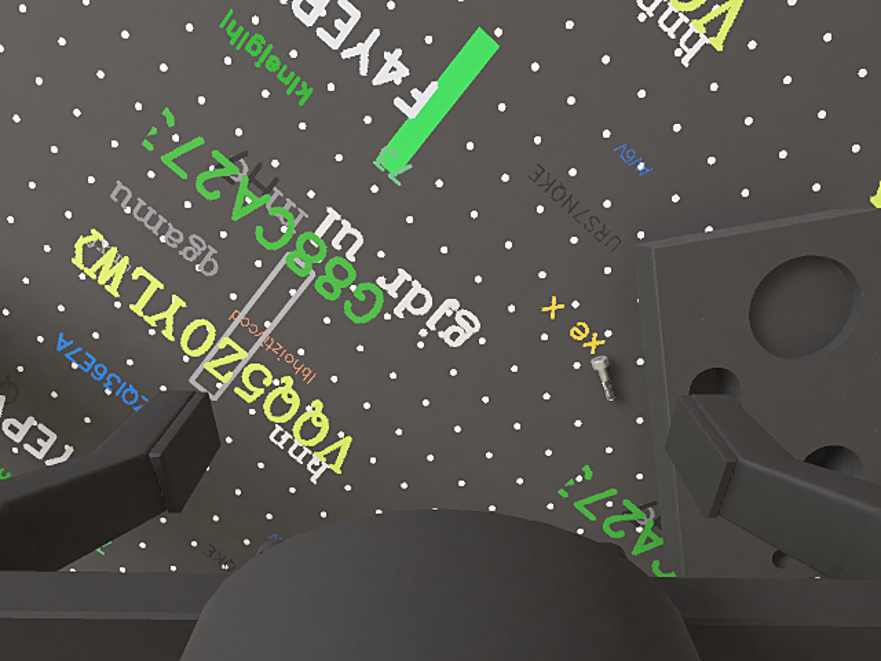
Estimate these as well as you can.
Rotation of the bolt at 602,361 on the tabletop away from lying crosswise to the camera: 70°
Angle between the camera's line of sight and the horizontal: 77°
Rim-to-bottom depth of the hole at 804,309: 0.5 cm
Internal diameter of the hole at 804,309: 4.4 cm
